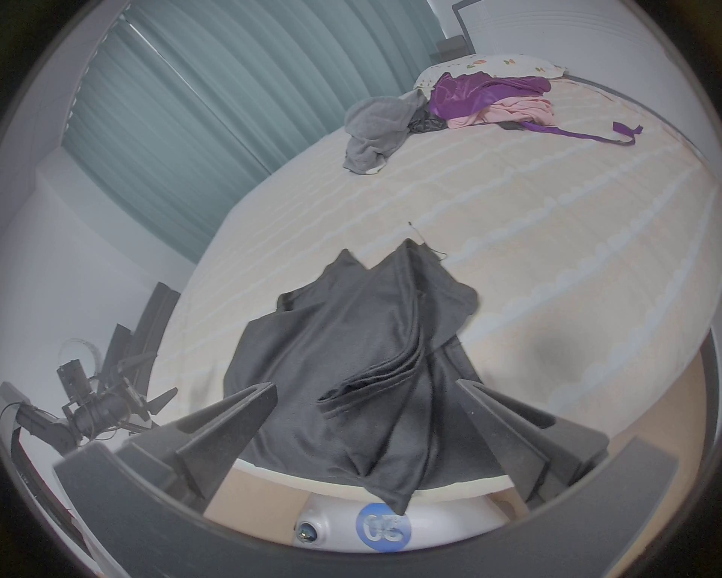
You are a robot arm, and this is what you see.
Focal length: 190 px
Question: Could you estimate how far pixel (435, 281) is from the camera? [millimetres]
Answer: Around 173mm.

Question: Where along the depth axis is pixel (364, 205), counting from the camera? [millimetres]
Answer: Around 314mm.

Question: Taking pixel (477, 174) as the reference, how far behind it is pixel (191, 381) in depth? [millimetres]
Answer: Around 102mm.

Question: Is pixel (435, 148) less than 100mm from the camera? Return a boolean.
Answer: False

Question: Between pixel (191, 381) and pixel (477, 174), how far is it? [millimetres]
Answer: Around 665mm.

